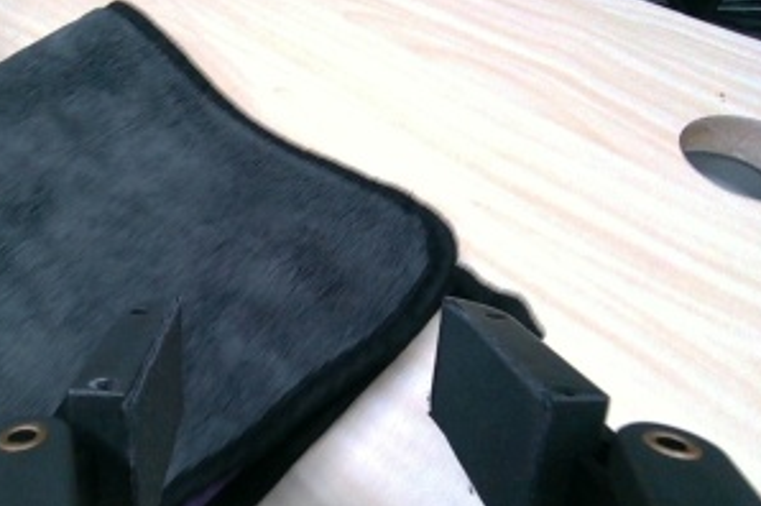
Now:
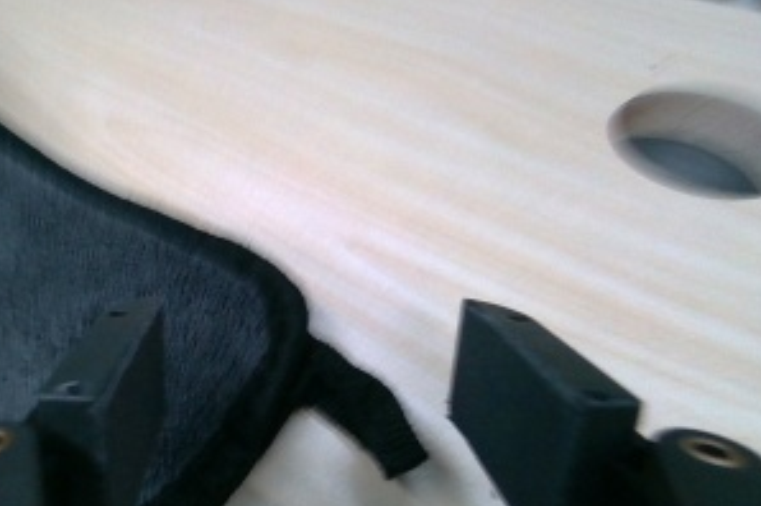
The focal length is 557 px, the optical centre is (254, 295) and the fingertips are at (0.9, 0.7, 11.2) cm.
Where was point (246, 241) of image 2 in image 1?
[408, 191]
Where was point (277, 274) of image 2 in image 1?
[432, 217]
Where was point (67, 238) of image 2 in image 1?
[271, 171]
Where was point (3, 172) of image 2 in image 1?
[211, 117]
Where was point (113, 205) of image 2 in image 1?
[304, 152]
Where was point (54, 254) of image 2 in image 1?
[262, 181]
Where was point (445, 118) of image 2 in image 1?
[549, 117]
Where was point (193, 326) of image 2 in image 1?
[375, 243]
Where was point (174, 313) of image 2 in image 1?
[359, 233]
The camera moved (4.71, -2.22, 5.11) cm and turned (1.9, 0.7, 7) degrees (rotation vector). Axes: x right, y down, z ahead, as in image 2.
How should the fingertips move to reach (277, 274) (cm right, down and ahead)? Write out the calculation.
In image 1: (432, 217)
Lens distortion: small
With the camera's turn undone = (432, 217) rotated by (-1.9, -0.7, -7) degrees = (414, 215)
Shift in x = 414 - 277 = 137 px
Pixels from centre = 414 - 254 = 160 px
Depth = (focal length * move right - pixels from centre * move ahead) / shift = (557 * 4.71 - 160 * 5.11) / 137 = (2623.47 - 817.6) / 137 = 1805.87 / 137 = 13.2 cm
Right of the camera = (x - centre x) * depth / focal length = (277 - 254) * 13.2 / 557 = 0.5 cm
Down from the camera = (y - centre y) * depth / focal length = (274 - 295) * 13.2 / 557 = -0.5 cm
From the fingertips = (right, down, depth) - fingertips = (0.5, -0.5, 13.2) - (0.9, 0.7, 11.2) = (-0.4, -1.2, 2.0) cm
Between the fingers? no
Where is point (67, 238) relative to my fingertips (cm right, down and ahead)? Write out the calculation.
In image 1: (271, 171)
Lens distortion: small
With the camera's turn undone = (271, 171) rotated by (-1.9, -0.7, -7) degrees = (250, 189)
Shift in x = 250 - 67 = 183 px
Pixels from centre = 250 - 254 = -4 px
Depth = (focal length * move right - pixels from centre * move ahead) / shift = (557 * 4.71 - (-4) * 5.11) / 183 = (2623.47 - (-20.44)) / 183 = 2643.91 / 183 = 14.4 cm
Right of the camera = (x - centre x) * depth / focal length = (67 - 254) * 14.4 / 557 = -4.8 cm
Down from the camera = (y - centre y) * depth / focal length = (238 - 295) * 14.4 / 557 = -1.5 cm
From the fingertips = (right, down, depth) - fingertips = (-4.8, -1.5, 14.4) - (0.9, 0.7, 11.2) = (-5.7, -2.2, 3.2) cm
Between the fingers? no
